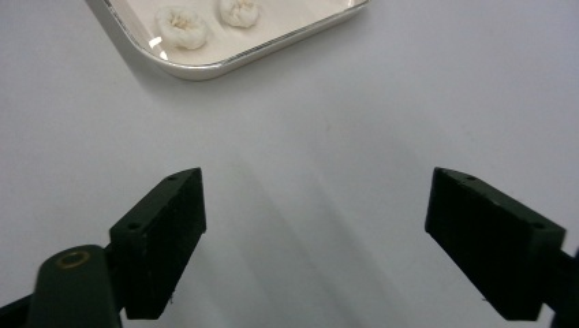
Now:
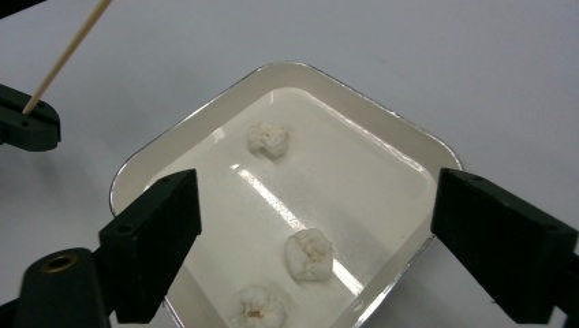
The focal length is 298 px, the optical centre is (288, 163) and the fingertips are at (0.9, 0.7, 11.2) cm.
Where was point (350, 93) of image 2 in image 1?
out of view
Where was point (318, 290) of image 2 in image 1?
[239, 36]
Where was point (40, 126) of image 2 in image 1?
out of view
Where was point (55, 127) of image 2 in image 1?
out of view
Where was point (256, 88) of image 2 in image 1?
out of view
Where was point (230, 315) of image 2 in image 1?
[158, 17]
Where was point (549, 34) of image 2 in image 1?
out of view
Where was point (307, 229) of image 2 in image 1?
out of view
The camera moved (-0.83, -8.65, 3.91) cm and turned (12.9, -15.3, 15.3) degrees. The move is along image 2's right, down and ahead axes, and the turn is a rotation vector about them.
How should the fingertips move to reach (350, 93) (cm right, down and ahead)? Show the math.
Match in image 1: out of view, so can't triangulate
Estimated depth ≈ 18.3 cm
Right of the camera = (x - centre x) * depth / focal length = (350 - 288) * 18.3 / 298 = 3.8 cm
Down from the camera = (y - centre y) * depth / focal length = (93 - 163) * 18.3 / 298 = -4.3 cm
Offset = (right, down, depth) - fingertips = (3.8, -4.3, 18.3) - (0.9, 0.7, 11.2) = (2.9, -5.0, 7.1) cm
Between the fingers? no
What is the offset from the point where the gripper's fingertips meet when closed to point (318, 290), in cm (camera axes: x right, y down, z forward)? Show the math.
Match in image 1: (239, 36)
Lens distortion: small
Corrected for the turn = (239, 36) rotated by (-12.9, 15.3, -15.3) degrees = (298, 116)
Disparity in y = 116 - 290 = -174 px
Pixels from centre = 116 - 163 = -47 px
Depth = (focal length * move down - pixels from centre * move ahead) / disparity = (298 * (-8.65) - (-47) * 3.91) / (-174) = (-2577.7 - (-183.77)) / (-174) = -2393.93 / (-174) = 13.8 cm
Right of the camera = (x - centre x) * depth / focal length = (318 - 288) * 13.8 / 298 = 1.4 cm
Down from the camera = (y - centre y) * depth / focal length = (290 - 163) * 13.8 / 298 = 5.9 cm
Offset = (right, down, depth) - fingertips = (1.4, 5.9, 13.8) - (0.9, 0.7, 11.2) = (0.5, 5.2, 2.6) cm
Between the fingers? no
